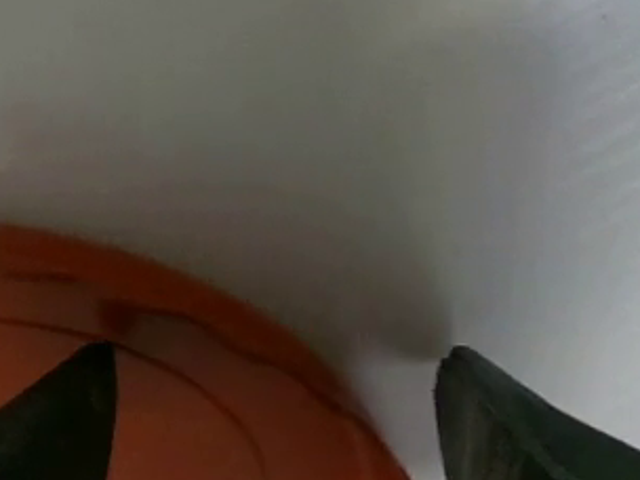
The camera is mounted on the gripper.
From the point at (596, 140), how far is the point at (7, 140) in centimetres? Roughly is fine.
About 8 cm.

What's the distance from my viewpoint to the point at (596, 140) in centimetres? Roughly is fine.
About 12 cm.

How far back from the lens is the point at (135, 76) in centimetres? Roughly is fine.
About 11 cm.

